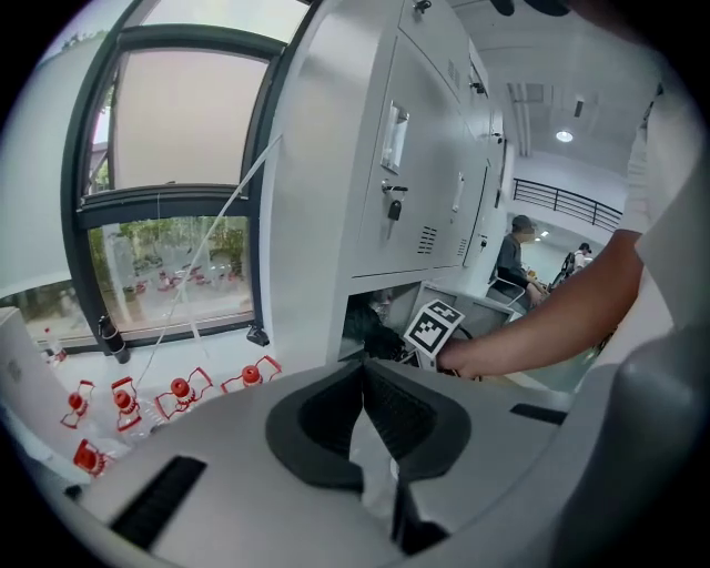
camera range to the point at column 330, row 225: 23.5 centimetres
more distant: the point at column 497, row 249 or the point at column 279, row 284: The point at column 497, row 249
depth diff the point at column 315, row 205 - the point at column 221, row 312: -61.6 centimetres
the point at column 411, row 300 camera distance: 48.1 centimetres
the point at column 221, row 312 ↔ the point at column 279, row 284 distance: 75.6 centimetres
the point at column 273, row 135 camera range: 51.8 centimetres
